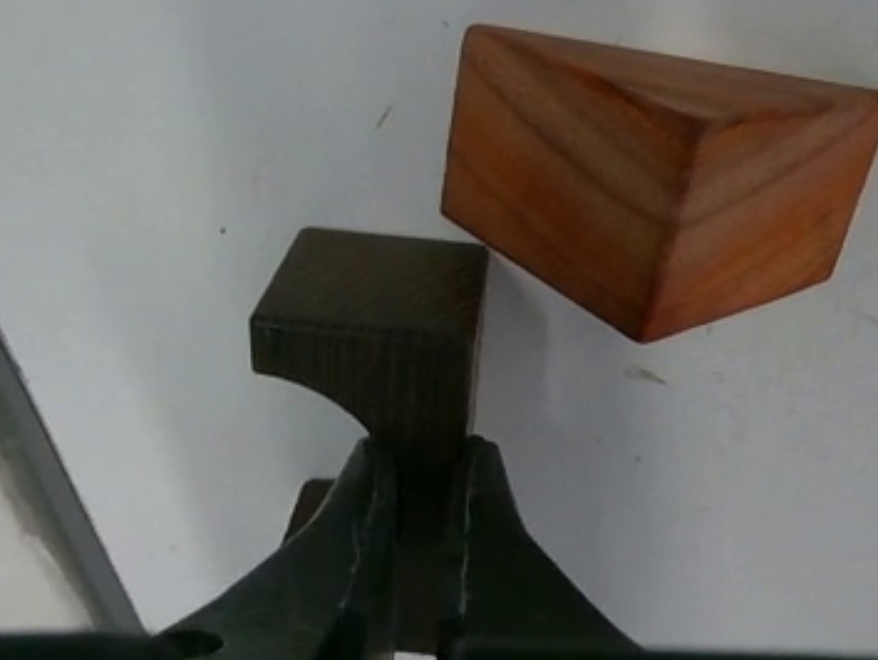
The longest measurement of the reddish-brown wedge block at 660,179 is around six centimetres.
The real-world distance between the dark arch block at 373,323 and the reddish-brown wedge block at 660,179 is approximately four centimetres.
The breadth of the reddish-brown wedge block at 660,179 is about four centimetres.
